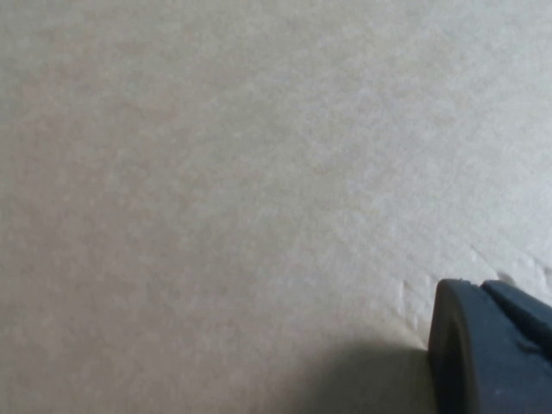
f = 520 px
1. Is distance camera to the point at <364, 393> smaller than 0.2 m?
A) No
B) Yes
B
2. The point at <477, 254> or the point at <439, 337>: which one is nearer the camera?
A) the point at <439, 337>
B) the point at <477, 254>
A
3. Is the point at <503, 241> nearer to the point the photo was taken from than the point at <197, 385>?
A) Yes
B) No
B
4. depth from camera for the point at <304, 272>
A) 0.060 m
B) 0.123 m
B
